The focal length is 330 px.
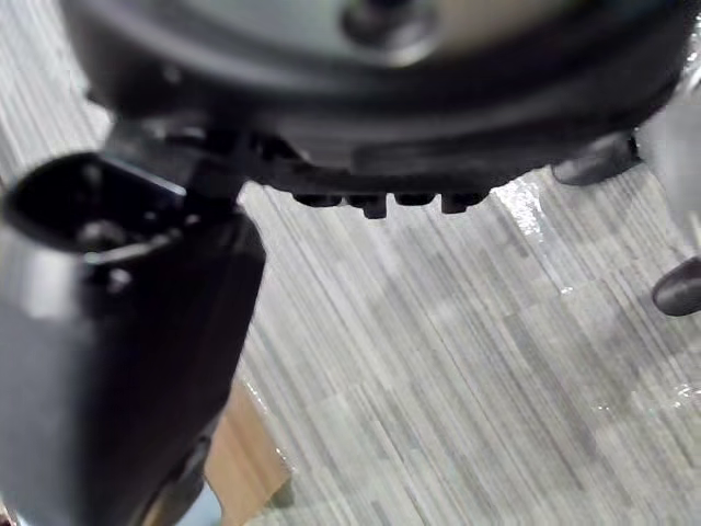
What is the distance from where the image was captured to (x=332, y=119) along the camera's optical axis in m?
0.045

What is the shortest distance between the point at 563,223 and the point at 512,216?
76 mm

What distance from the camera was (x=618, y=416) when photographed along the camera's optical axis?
0.570 meters

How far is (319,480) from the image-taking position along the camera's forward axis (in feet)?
2.609

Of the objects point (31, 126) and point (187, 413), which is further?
point (31, 126)

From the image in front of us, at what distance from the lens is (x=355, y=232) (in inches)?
26.35

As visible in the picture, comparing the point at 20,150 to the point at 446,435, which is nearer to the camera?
the point at 446,435

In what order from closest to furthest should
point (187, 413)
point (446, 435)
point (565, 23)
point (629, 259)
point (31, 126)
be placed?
point (565, 23) < point (187, 413) < point (629, 259) < point (446, 435) < point (31, 126)

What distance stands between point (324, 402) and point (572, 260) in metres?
0.576

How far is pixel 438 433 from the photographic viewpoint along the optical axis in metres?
0.680

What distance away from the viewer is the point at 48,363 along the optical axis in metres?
0.046

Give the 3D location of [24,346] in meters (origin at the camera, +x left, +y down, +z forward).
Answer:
(0.047, 0.011, 0.046)

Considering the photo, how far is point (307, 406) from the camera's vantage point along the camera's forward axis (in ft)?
2.547

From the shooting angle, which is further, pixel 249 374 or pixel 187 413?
pixel 249 374

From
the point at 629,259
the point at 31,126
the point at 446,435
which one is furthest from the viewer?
the point at 31,126

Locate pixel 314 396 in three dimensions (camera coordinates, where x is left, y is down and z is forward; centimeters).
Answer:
(10.3, 29.2, 76.6)

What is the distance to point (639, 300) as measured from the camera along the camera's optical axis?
53.0 cm

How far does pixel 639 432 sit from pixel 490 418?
0.790ft

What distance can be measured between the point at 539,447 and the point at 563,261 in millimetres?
353

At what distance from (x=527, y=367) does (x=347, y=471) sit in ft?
1.540

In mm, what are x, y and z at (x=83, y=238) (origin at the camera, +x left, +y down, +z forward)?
(40, -5, 48)

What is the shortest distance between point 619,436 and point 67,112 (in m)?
1.445

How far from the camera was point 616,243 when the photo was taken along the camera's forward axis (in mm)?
516
